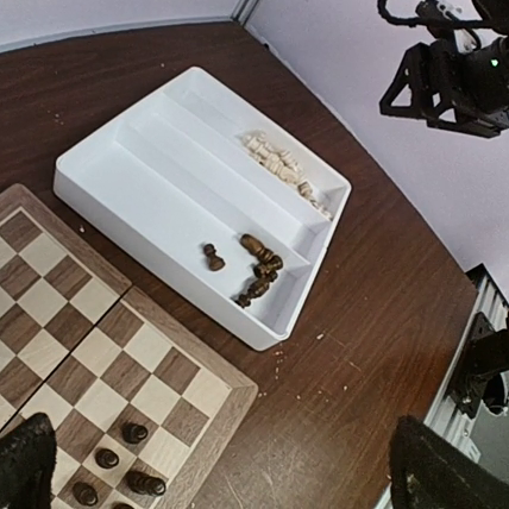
the dark pawn at (142, 484) target offset from the gripper tips (cm; positive means right and down and forward):
-5.5, +16.3, +7.9
the board at (10, 325) along-axis offset from fingertips (cm):
15.5
sideways move to the board at (10, 325) (cm; use signs: + is right):
-16.2
the white compartmented tray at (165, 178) L/R of the fingertips:
left
TCP approach offset of the white compartmented tray (cm):
36.2
